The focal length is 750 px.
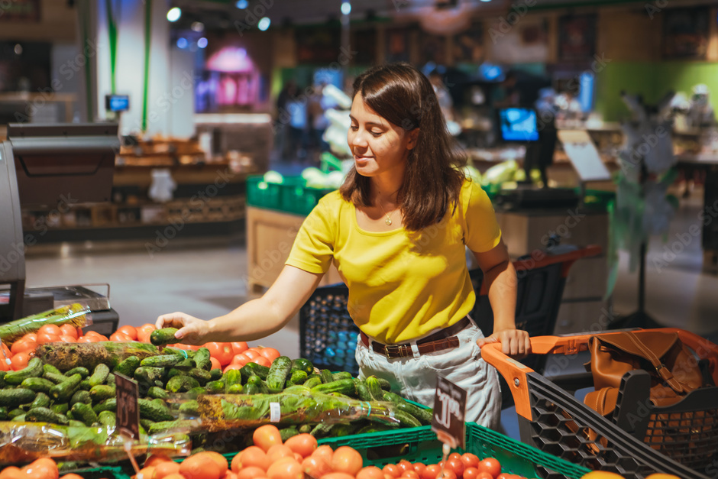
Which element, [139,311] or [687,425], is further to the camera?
[139,311]

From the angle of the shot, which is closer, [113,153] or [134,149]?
[113,153]

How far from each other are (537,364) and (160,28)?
8.18 metres

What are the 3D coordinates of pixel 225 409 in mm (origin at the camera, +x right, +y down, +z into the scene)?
(-280, 358, 1572)

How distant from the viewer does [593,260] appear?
4.91m

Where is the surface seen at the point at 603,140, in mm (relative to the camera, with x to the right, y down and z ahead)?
(4490, -1827, 13797)

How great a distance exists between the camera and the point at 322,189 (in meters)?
5.41

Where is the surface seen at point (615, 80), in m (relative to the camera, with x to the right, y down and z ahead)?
(4.80, -2.98, 14.05)

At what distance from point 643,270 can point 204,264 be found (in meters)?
4.31

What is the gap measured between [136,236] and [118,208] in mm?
365

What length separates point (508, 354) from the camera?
73.0 inches

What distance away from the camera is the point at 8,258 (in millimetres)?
2496

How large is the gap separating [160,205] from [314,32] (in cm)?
1218

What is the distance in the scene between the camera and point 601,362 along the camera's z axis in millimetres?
1765

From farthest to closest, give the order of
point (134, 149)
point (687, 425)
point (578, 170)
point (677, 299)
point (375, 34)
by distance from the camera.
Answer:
1. point (375, 34)
2. point (134, 149)
3. point (677, 299)
4. point (578, 170)
5. point (687, 425)

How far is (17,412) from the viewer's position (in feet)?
5.25

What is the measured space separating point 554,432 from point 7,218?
6.29ft

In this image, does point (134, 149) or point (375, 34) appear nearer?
point (134, 149)

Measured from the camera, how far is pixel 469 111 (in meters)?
15.7

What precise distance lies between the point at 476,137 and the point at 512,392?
12.9 m

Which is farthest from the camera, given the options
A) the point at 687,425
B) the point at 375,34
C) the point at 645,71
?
the point at 375,34

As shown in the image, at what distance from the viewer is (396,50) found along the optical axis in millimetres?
17651

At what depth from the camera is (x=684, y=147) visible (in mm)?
13096
